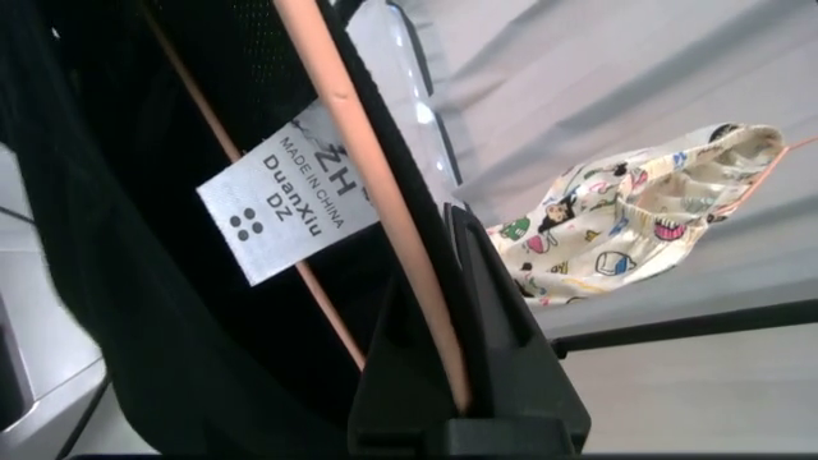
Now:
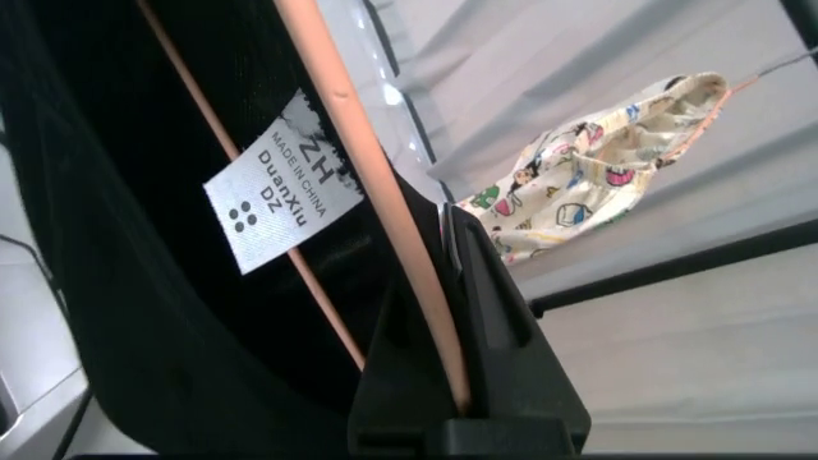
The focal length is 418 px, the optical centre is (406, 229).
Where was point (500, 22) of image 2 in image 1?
[539, 50]
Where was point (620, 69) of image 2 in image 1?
[659, 107]
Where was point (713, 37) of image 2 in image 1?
[760, 83]
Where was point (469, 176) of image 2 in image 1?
[494, 201]
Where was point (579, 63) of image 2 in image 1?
[617, 97]
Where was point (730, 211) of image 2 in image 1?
[766, 262]
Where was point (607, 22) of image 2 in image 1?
[649, 59]
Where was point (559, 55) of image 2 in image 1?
[596, 88]
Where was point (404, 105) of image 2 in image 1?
[435, 124]
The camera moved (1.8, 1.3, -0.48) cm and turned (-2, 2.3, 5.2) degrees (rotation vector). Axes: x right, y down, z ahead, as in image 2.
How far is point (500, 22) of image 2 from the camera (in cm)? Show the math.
In image 1: (539, 50)
Lens distortion: small
With the camera's turn undone = (539, 50) rotated by (2, -2.3, -5.2) degrees = (505, 24)
Parallax in x = 505 − 500 = 5 px, too small to triangulate
Depth ≈ 140.6 cm
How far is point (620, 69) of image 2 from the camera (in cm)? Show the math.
In image 1: (659, 107)
Lens distortion: small
With the camera's turn undone = (659, 107) rotated by (2, -2.3, -5.2) degrees = (627, 72)
Parallax in x = 627 − 620 = 7 px, too small to triangulate
Depth ≈ 116.0 cm
